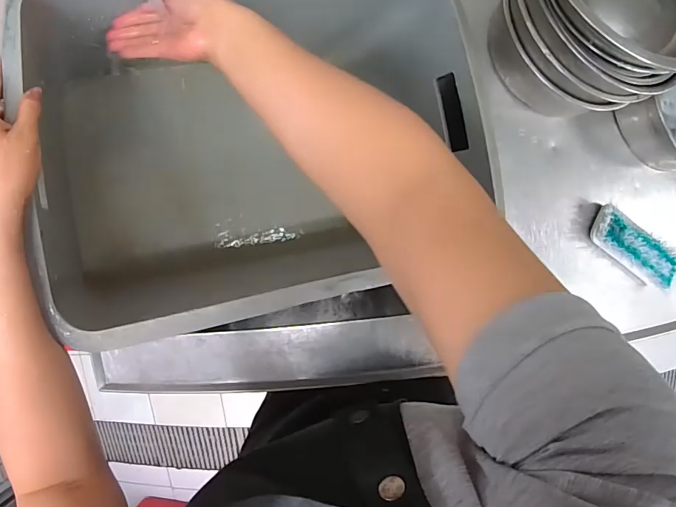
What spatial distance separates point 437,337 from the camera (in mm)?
257

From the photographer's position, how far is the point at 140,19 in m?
0.418

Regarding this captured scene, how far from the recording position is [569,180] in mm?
556

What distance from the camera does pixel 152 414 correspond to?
1.615m

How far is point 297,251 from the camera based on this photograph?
68.8 cm

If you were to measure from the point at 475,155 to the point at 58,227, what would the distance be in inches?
22.94

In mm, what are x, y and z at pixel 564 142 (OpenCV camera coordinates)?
(315, -146, 555)

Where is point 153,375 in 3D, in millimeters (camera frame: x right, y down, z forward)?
(-282, 193, 650)

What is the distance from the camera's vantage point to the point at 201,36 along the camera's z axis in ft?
1.228

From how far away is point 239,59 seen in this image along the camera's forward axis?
0.364 metres

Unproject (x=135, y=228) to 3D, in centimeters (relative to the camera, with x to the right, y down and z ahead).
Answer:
(-30.2, -3.7, 63.3)

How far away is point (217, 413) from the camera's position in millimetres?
1605

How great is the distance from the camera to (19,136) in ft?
0.908
